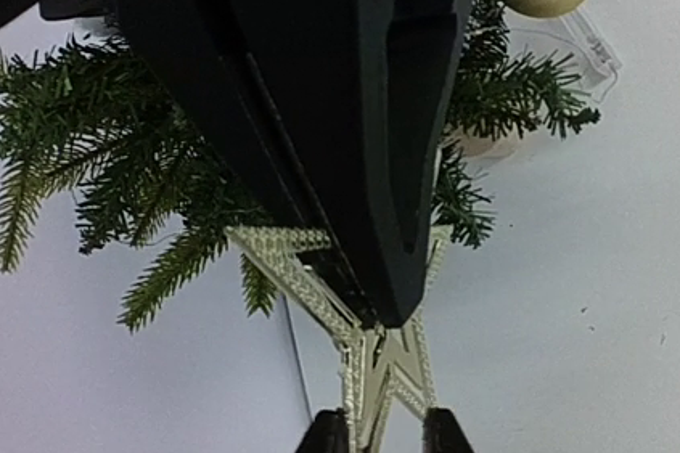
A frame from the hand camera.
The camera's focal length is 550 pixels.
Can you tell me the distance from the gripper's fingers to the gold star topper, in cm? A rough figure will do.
From the end effector fingertips to the gold star topper it is 2 cm.
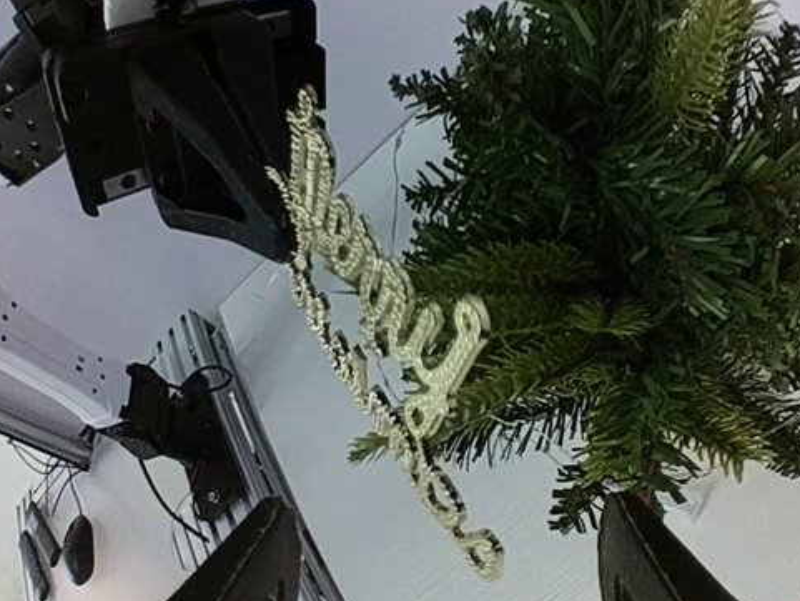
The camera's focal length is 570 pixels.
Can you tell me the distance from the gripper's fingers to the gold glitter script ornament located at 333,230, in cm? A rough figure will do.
From the end effector fingertips to the gold glitter script ornament located at 333,230 it is 7 cm.
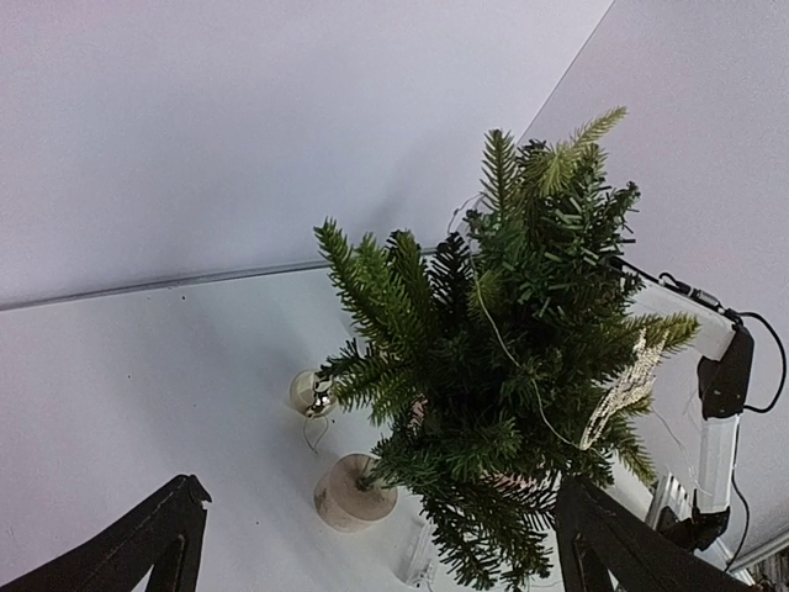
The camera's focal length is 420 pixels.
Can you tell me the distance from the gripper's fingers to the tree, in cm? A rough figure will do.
From the end effector fingertips to the tree it is 10 cm.
